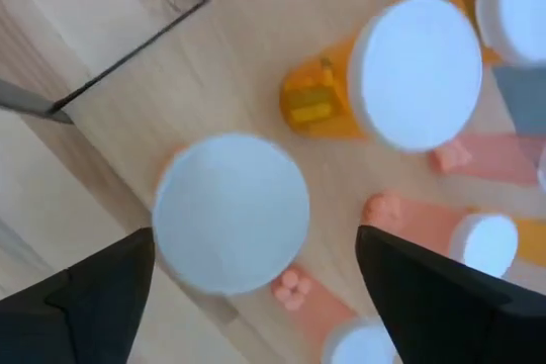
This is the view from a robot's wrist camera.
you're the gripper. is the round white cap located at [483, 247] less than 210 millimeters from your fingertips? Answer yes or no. yes
